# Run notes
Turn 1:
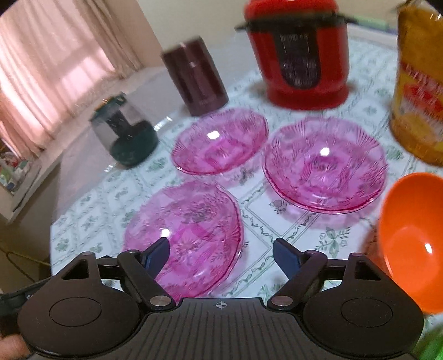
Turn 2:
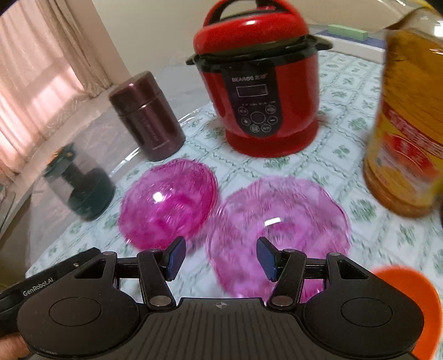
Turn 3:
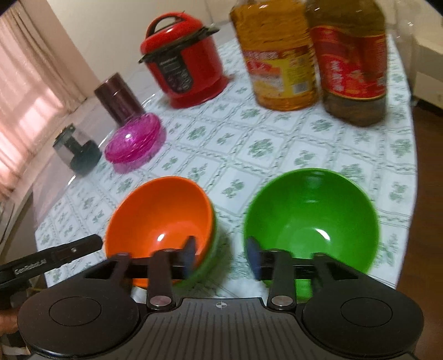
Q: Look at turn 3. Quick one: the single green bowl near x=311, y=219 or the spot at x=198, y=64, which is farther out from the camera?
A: The spot at x=198, y=64
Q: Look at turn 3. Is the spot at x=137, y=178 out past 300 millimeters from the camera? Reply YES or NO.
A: YES
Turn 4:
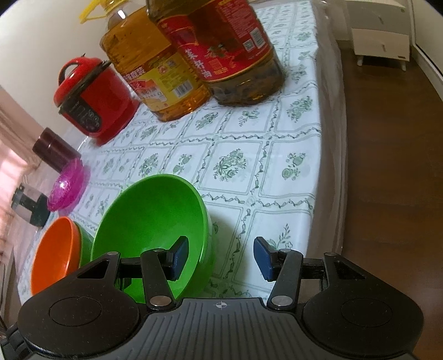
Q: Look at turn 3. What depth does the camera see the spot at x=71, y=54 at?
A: Around 937 millimeters
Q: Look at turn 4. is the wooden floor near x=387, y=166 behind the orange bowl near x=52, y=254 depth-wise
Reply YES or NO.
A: YES
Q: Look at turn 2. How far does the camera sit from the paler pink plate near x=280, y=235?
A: Around 280 millimeters
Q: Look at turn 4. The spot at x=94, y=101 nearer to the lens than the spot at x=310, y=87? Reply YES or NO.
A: NO
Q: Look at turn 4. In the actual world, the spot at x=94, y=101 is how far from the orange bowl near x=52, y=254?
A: Around 421 millimeters
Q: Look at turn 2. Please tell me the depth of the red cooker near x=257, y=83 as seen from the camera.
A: Around 258 millimeters
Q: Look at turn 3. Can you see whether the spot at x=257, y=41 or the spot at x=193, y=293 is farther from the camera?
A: The spot at x=257, y=41
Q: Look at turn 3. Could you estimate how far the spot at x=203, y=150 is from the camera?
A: Around 436 millimeters
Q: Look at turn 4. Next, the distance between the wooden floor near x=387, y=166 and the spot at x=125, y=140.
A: Around 968 millimeters
